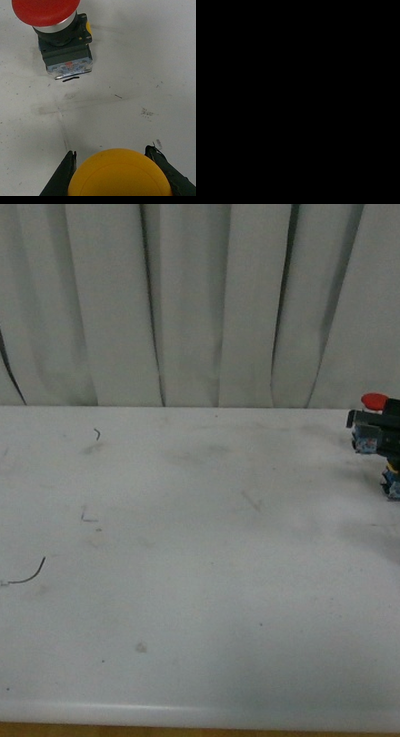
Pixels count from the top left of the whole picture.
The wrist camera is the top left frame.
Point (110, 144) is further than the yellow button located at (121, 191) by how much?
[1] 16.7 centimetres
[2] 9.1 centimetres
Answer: [2] 9.1 centimetres
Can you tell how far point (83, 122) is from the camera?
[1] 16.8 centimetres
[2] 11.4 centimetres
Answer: [1] 16.8 centimetres
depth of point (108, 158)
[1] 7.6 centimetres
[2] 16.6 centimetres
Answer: [1] 7.6 centimetres
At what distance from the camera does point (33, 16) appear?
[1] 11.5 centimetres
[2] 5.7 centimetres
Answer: [1] 11.5 centimetres
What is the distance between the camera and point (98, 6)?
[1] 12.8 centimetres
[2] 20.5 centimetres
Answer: [2] 20.5 centimetres
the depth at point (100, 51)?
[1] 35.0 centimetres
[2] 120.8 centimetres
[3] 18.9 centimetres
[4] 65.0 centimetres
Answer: [3] 18.9 centimetres
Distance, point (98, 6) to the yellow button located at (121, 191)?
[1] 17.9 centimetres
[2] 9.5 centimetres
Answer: [1] 17.9 centimetres
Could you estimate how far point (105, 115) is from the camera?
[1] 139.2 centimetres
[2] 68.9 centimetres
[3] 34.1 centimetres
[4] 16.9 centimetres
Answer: [4] 16.9 centimetres
